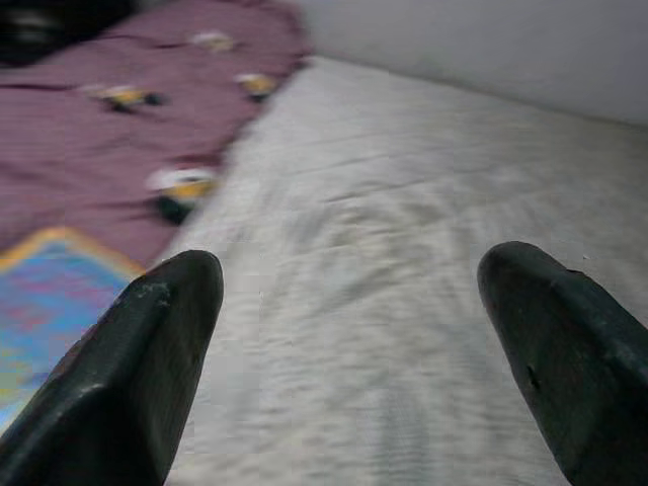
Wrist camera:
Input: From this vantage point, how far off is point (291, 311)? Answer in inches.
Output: ~17.4 inches
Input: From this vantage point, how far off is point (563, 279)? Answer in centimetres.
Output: ~7.2 centimetres
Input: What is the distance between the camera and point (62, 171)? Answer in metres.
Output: ~0.539 metres
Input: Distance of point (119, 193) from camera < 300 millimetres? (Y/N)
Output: N
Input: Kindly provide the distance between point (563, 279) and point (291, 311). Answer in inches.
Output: ~15.1 inches
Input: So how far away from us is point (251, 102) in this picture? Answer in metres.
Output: ~0.883 metres
